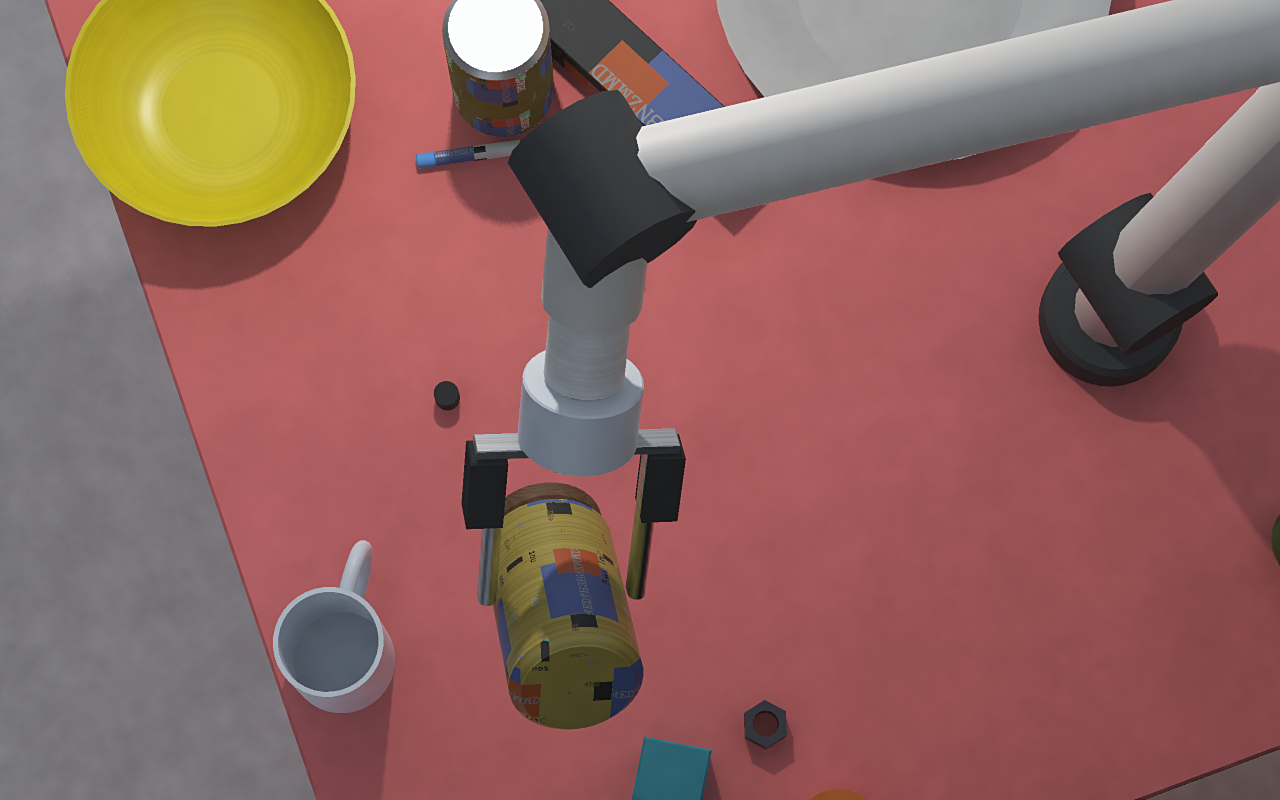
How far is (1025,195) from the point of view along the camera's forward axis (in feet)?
6.11

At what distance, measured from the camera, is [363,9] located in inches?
74.29

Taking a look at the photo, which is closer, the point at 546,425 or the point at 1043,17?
the point at 546,425

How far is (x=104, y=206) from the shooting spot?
2783mm

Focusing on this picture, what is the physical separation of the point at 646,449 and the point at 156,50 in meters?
0.54

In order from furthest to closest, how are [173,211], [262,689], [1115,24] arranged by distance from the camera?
[262,689], [173,211], [1115,24]

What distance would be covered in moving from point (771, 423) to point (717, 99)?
0.720ft

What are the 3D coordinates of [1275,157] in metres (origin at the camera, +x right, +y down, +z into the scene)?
(0.339, -0.129, 1.526)

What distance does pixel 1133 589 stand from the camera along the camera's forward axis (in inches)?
71.10

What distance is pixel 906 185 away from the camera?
73.33 inches

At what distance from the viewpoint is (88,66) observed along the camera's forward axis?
1.84 meters

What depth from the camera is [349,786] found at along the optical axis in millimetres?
1777

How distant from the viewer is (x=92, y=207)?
9.130ft

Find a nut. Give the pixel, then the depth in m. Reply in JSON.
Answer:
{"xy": [773, 712], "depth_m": 1.774}

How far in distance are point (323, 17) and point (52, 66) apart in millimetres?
1044

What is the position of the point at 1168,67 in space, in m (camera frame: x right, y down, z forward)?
(0.256, -0.161, 1.387)

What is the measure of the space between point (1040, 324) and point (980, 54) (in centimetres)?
45.9

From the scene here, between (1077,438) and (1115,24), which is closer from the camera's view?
(1115,24)

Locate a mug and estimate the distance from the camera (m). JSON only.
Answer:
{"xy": [336, 642], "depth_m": 1.792}
